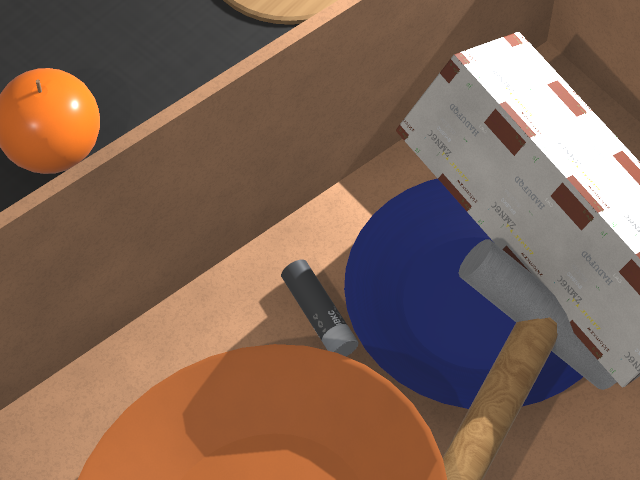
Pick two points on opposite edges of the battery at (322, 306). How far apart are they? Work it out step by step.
True size ~ 1.7 cm
Opposite edges: (307, 317), (331, 301)
Size in pixels = sqrt((331 - 307)**2 + (317 - 301)**2) = 29 px
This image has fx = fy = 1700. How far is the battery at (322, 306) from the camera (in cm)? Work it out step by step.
Depth = focal length * true size / size in pixels = 1700 * 1.7 / 29 = 99.7 cm
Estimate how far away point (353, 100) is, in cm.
103.1
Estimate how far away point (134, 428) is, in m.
0.969
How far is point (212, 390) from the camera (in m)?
0.973
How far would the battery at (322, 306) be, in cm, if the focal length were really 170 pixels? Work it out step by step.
Depth = focal length * true size / size in pixels = 170 * 1.7 / 29 = 10.0 cm
